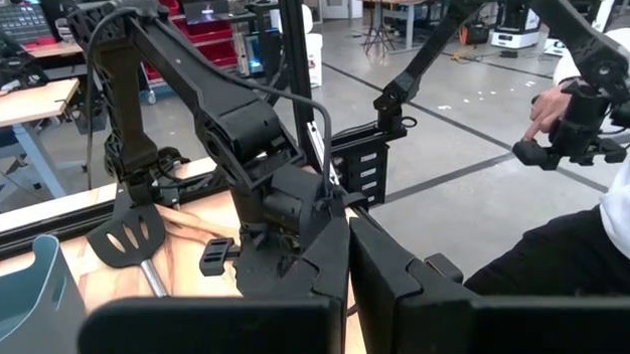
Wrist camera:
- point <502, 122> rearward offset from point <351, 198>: 2.15 m.
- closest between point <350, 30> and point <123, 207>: Point <123, 207>.
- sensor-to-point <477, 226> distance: 1.72 m.
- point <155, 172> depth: 0.67 m.
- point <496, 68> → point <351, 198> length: 4.35 m.
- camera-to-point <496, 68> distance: 4.08 m.
